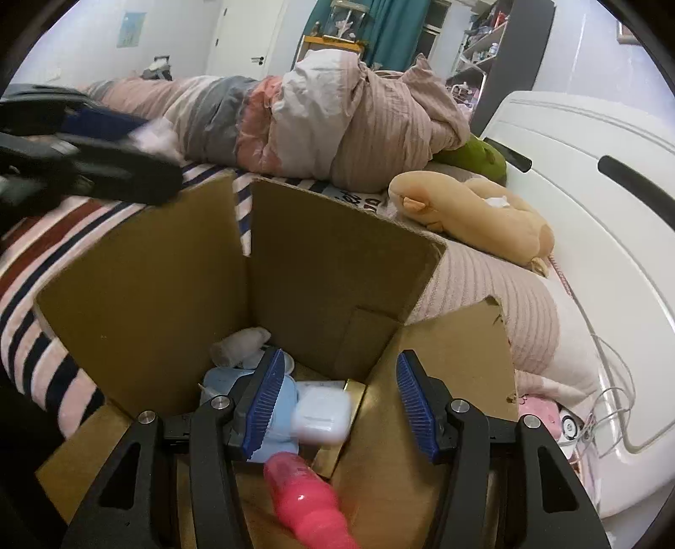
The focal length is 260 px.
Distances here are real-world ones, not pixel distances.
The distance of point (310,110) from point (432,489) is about 572 millimeters.
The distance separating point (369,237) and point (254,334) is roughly 140 millimeters.
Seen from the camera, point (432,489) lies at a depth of 68 millimeters.
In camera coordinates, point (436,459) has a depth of 63 millimeters.
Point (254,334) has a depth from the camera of 225 millimeters.
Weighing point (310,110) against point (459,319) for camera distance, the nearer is point (459,319).
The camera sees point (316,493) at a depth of 95 millimeters.
